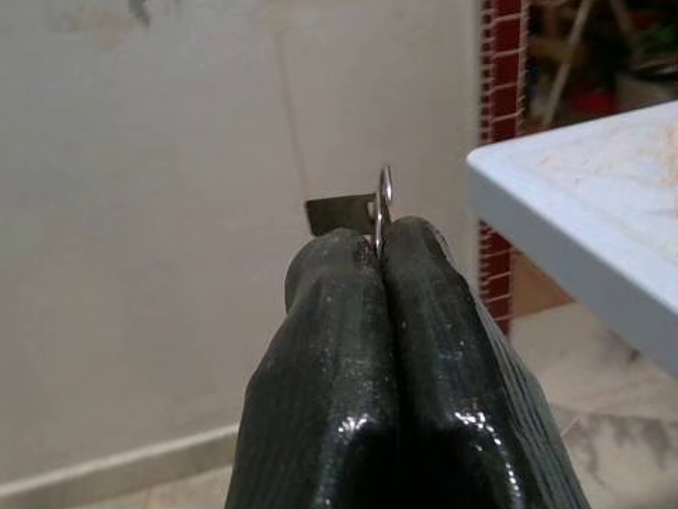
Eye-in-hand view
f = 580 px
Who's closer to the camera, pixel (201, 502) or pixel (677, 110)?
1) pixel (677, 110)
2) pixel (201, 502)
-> 1
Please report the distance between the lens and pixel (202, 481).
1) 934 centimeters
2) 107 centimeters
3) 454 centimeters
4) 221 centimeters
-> 2
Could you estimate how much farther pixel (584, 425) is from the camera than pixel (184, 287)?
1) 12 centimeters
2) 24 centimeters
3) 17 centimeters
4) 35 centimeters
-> 3
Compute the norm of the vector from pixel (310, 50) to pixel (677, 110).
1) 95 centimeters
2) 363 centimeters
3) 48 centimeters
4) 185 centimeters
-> 3
